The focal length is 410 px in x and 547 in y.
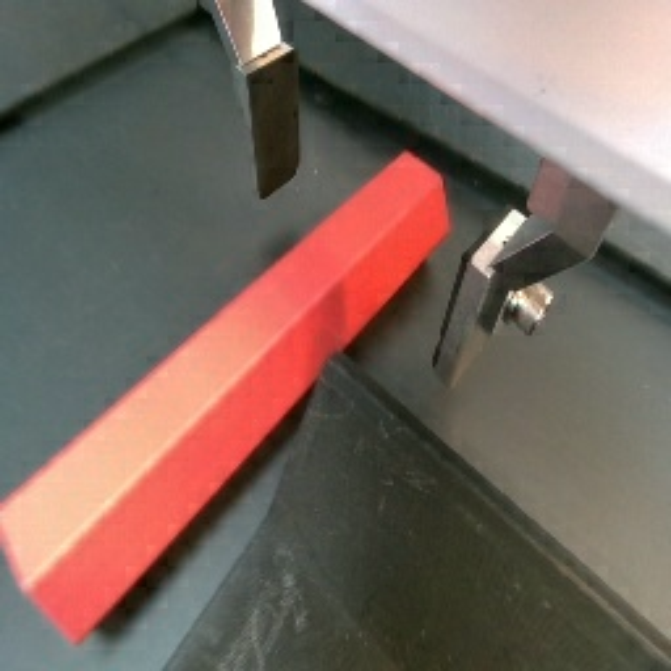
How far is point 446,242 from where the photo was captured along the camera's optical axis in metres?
0.178

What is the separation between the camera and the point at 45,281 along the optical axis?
160mm

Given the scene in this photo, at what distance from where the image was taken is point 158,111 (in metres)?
0.217

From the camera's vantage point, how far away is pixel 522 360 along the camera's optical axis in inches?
5.90

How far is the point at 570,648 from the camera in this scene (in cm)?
8.0

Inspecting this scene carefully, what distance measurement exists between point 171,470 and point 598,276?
174 mm

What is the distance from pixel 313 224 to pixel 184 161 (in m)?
0.071

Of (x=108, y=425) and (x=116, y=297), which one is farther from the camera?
(x=116, y=297)

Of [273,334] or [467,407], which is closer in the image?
[273,334]

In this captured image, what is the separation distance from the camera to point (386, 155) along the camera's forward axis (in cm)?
20.6

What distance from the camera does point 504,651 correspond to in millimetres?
86

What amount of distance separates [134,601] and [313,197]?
0.136 meters

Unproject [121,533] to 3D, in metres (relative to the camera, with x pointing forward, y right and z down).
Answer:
(0.094, -0.048, 0.034)

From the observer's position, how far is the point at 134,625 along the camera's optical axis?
0.349 ft

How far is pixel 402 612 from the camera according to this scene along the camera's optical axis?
96mm

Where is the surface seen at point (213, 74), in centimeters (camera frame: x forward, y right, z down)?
(23.6, -6.6, -11.5)

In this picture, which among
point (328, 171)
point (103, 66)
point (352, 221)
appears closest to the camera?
point (352, 221)

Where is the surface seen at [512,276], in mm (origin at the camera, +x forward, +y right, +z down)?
(105, 48, -12)

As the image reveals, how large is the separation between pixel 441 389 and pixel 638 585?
0.223 ft

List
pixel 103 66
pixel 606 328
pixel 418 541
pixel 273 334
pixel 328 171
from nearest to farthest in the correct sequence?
pixel 418 541 → pixel 273 334 → pixel 606 328 → pixel 328 171 → pixel 103 66

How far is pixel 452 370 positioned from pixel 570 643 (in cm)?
6.0

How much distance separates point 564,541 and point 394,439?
0.066m

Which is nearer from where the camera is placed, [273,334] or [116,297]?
[273,334]
